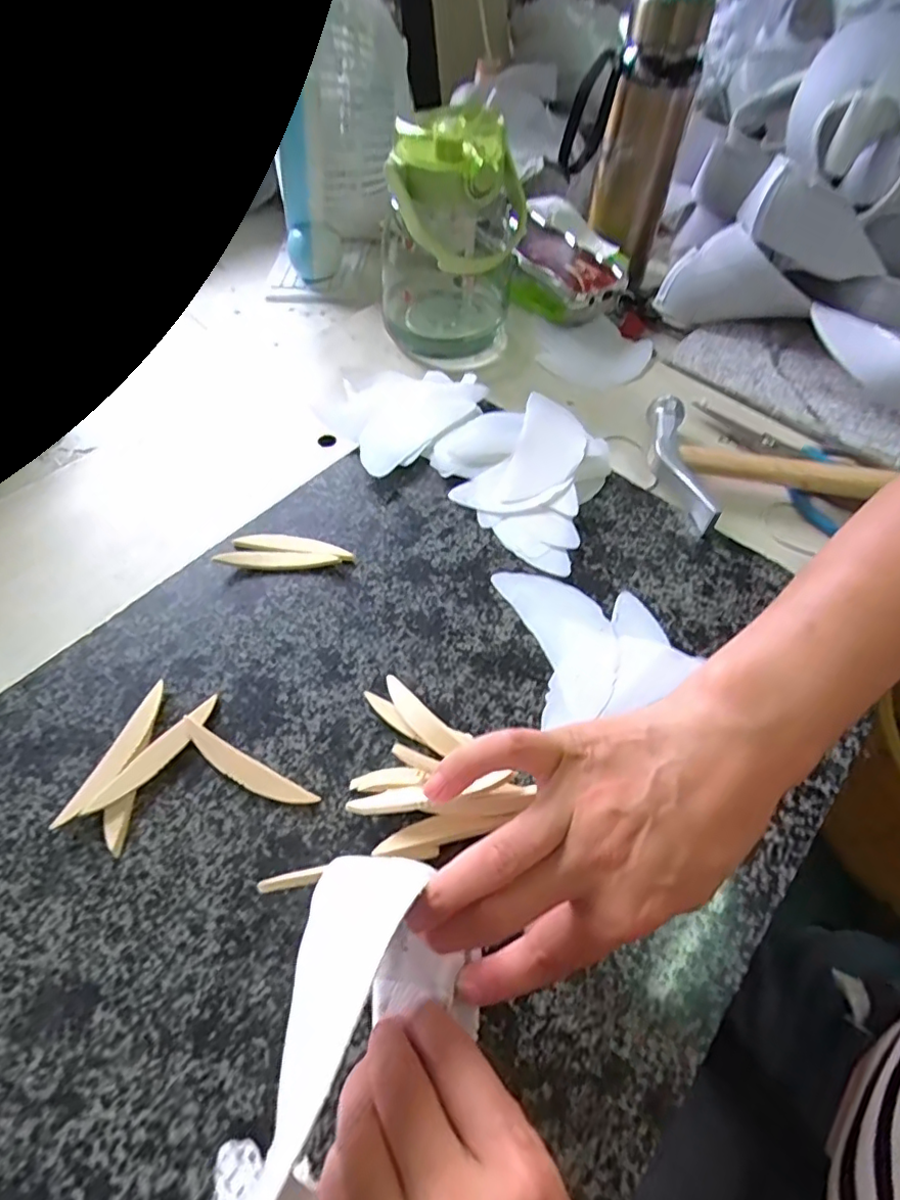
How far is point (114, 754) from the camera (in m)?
0.313
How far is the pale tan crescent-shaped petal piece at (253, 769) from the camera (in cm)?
31.3
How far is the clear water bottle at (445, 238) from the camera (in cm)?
51.6
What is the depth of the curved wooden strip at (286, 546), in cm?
40.1
